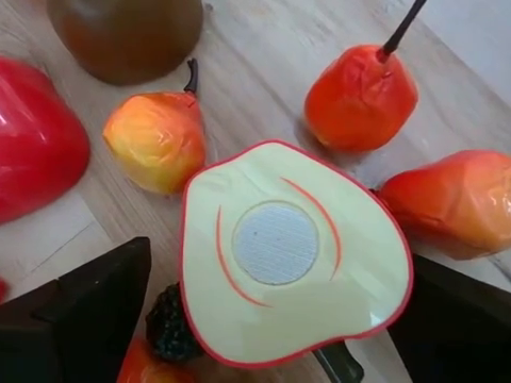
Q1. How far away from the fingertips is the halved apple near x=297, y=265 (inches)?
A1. 1.3 inches

